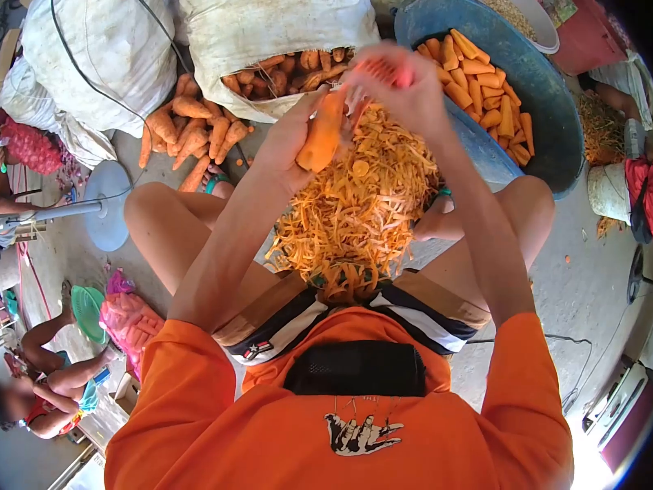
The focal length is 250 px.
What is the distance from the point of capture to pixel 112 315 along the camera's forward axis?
752mm

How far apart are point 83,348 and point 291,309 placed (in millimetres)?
1813

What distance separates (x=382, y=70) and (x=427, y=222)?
55.1cm

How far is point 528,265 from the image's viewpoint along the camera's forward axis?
307 millimetres

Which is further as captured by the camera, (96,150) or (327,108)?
(96,150)

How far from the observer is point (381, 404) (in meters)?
0.236

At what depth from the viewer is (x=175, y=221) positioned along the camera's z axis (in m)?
0.304

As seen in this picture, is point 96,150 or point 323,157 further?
point 96,150

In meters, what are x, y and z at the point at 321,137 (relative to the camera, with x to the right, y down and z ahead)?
(-0.004, -0.117, 0.258)

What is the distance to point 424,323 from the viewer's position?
381 millimetres

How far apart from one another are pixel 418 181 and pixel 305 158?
546mm

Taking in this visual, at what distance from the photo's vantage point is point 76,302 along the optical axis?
82.4cm

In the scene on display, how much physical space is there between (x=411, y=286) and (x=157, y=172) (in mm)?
942

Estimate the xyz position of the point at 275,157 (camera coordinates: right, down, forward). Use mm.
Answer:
(-53, -92, 252)

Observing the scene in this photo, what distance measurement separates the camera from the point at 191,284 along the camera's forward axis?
0.273 metres

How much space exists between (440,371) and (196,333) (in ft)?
1.249

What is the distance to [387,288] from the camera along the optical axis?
491mm

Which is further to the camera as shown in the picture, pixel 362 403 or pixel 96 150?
pixel 96 150

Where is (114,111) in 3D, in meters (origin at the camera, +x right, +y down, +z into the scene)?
(-0.603, -0.395, 0.458)

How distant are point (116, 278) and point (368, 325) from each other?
112.5 cm

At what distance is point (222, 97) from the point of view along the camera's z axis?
1.913 ft
